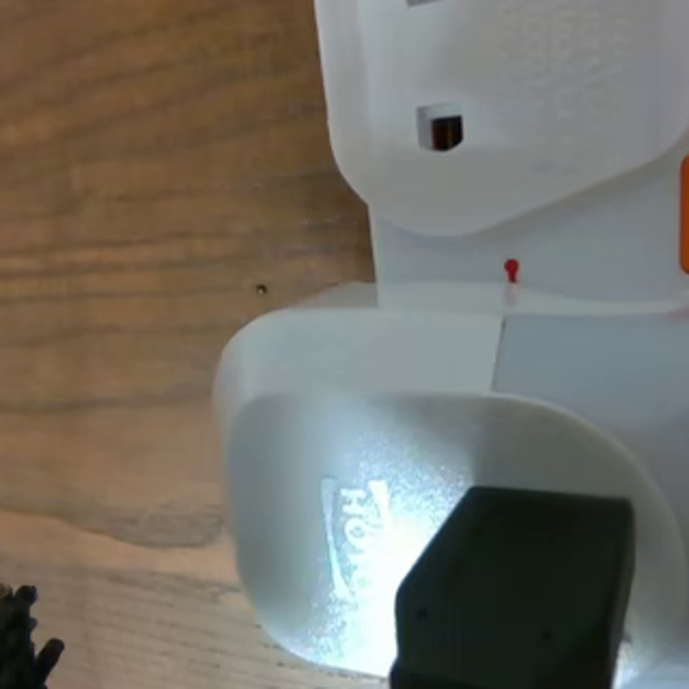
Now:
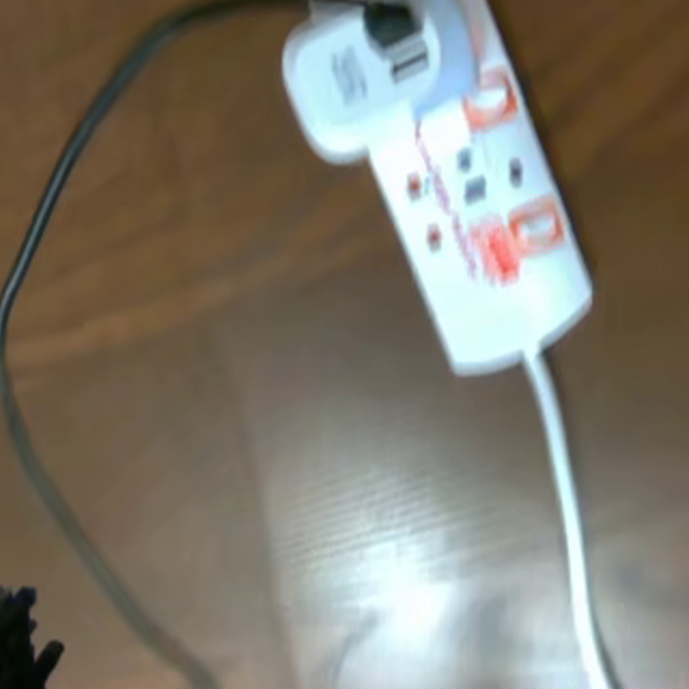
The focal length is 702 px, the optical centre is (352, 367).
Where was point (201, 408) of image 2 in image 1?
[59, 682]
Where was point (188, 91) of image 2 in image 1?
[123, 205]
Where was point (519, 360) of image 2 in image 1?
out of view
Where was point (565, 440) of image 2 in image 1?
out of view
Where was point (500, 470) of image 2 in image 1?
out of view
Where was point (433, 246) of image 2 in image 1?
out of view
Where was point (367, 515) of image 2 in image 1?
out of view
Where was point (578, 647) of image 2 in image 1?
out of view
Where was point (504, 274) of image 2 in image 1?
out of view
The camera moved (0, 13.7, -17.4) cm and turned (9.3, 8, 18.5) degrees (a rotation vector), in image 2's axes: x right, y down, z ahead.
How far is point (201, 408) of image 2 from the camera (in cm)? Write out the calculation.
Same point in image 1: (59, 682)
Lens distortion: small
Without the rotation = (59, 682) rotated by (-9.3, -8, -18.5) degrees = (58, 968)
Parallax in y = 968 − 408 = 560 px
Pixels from centre = 968 − 367 = 601 px
Depth = (focal length × move down − pixels from centre × move ahead) ÷ parallax = (702 × 13.7 − 601 × (-17.4)) ÷ 560 = (9617.4 − (-10457.4)) ÷ 560 = 20074.8 ÷ 560 = 35.8 cm
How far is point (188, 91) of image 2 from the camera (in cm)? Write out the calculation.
Same point in image 1: (123, 205)
Lens distortion: small
Without the rotation = (123, 205) rotated by (-9.3, -8, -18.5) degrees = (-9, 414)
Parallax in y = 414 − 91 = 323 px
Pixels from centre = 414 − 367 = 47 px
Depth = (focal length × move down − pixels from centre × move ahead) ÷ parallax = (702 × 13.7 − 47 × (-17.4)) ÷ 323 = (9617.4 − (-817.8)) ÷ 323 = 10435.2 ÷ 323 = 32.3 cm
